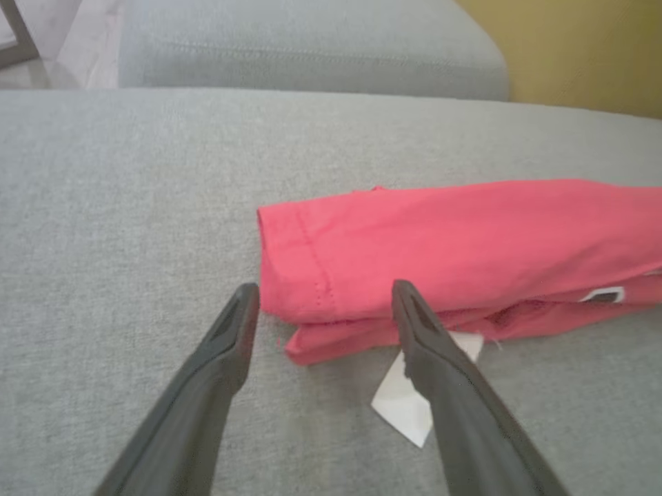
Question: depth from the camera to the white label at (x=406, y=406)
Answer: roughly 133 mm

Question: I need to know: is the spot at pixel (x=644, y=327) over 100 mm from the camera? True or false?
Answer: true

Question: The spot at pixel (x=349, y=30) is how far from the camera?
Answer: roughly 436 mm

